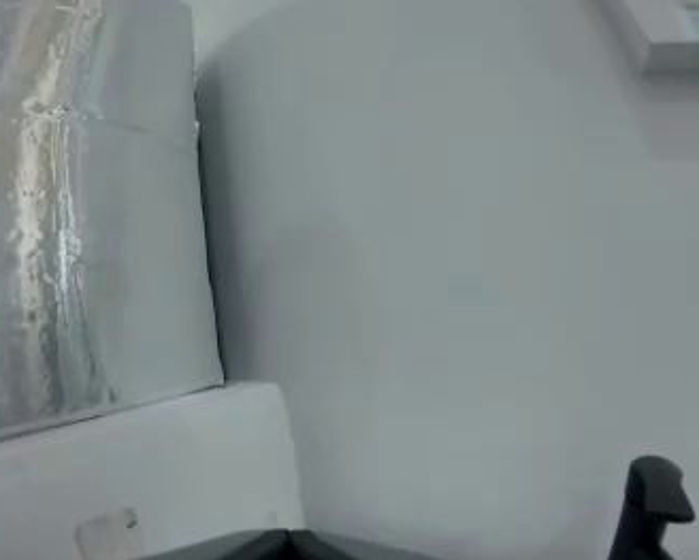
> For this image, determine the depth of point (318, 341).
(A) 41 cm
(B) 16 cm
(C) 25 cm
(A) 41 cm
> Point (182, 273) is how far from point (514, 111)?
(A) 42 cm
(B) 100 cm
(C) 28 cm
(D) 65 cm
(A) 42 cm
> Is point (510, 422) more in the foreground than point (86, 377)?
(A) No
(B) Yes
(A) No
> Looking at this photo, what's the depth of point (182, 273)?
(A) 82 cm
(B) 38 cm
(B) 38 cm
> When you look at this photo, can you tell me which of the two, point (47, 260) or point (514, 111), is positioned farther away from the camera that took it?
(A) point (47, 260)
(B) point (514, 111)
(B) point (514, 111)
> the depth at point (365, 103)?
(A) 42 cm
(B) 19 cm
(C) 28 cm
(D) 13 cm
(A) 42 cm
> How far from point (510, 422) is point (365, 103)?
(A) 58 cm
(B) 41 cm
(B) 41 cm
